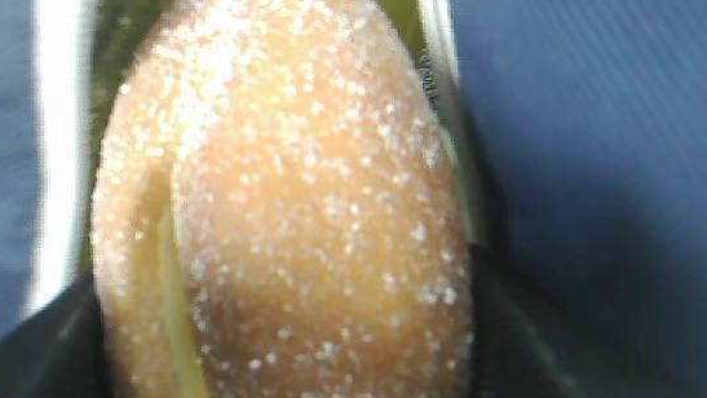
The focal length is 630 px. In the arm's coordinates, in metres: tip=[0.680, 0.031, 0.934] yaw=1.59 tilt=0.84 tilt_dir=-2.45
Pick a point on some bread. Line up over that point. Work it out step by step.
Bread: at (281, 246)
Going straight down, the gripper lands at: (290, 287)
Offset right in the image ≈ 0.022 m
Offset up in the image ≈ 0.006 m
Image right, in the arm's axes = (cos(yaw), sin(yaw)) = (cos(1.59), sin(1.59)) = (-0.019, 1.000)
Image up, in the arm's axes = (-sin(yaw), cos(yaw)) = (-1.000, -0.019)
Move = offset right × image right + offset up × image up = 0.022 × (-0.019, 1.000) + 0.006 × (-1.000, -0.019) = (-0.006, 0.022) m
Goal = tip + move = (0.680, 0.031) + (-0.006, 0.022) = (0.674, 0.053) m
Length of the move = √((-0.006)² + 0.022²) = 0.023 m
Lined up to begin with (within 0.02 m)? 0.023 ≥ 0.02, so no
